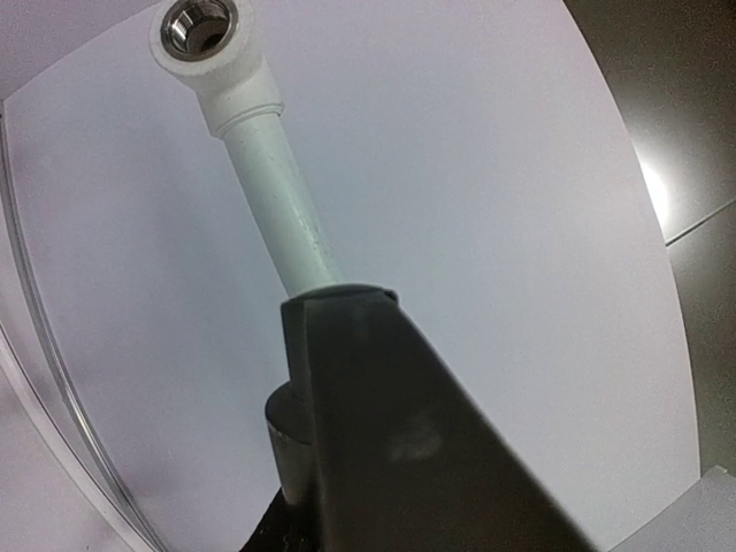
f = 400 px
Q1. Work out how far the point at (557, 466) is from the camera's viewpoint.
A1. Looks like 52.1 centimetres.

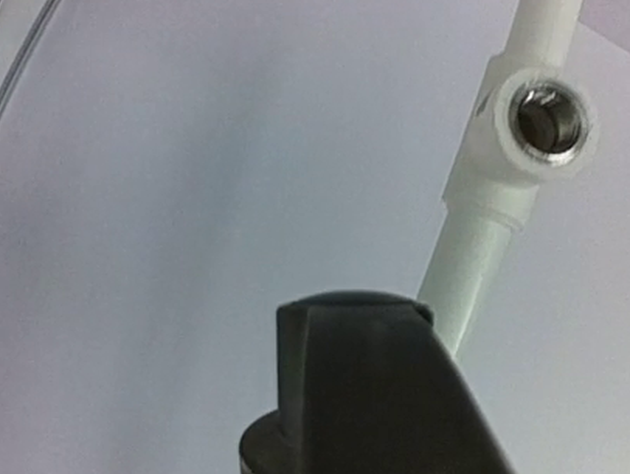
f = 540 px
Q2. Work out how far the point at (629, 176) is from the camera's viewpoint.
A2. Looks like 58.0 centimetres.

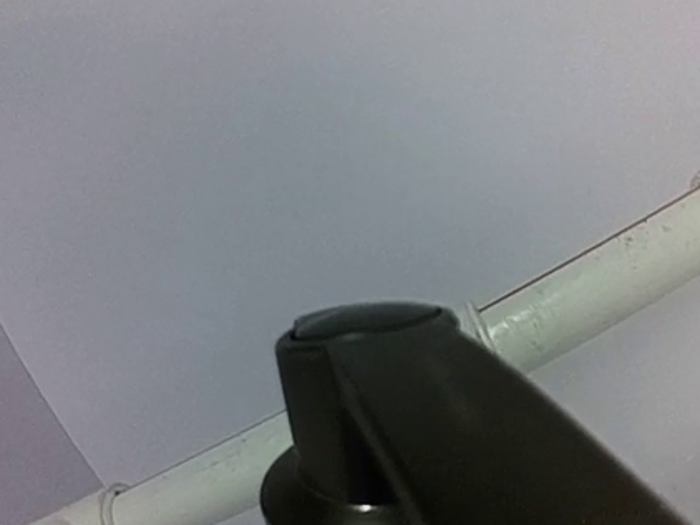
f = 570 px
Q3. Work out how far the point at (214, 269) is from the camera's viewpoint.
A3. Looks like 52.2 centimetres.

